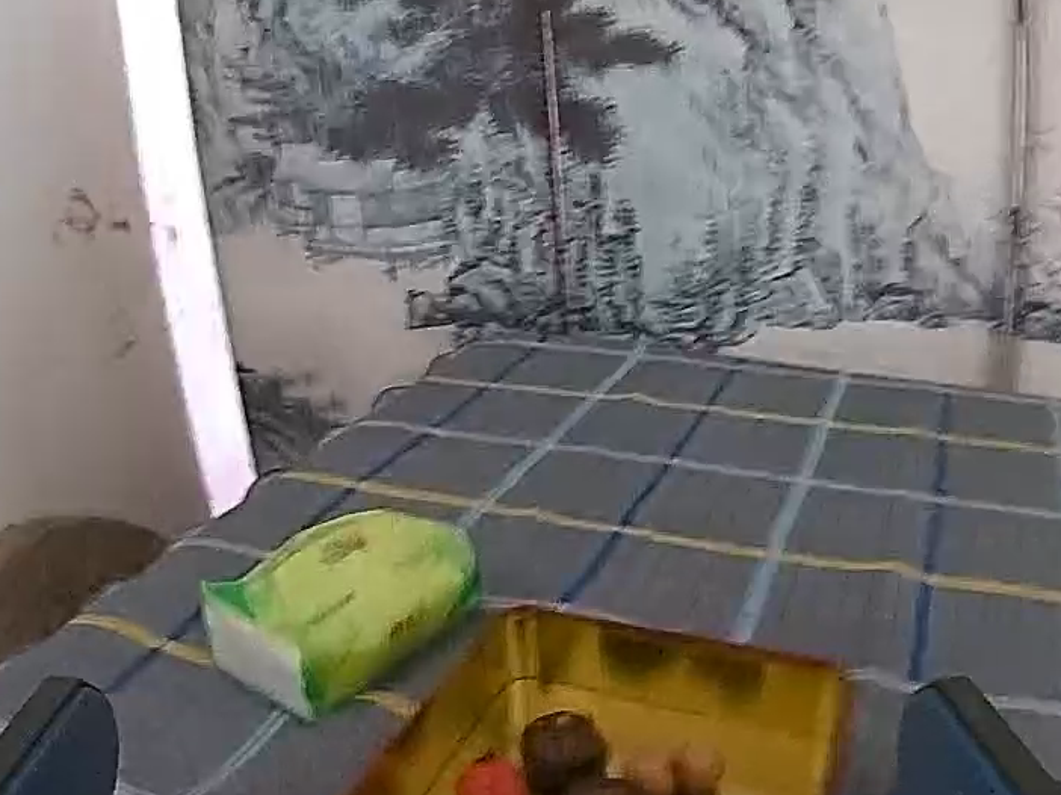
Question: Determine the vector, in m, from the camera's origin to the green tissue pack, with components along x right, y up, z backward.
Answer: (-0.078, -0.092, -0.476)

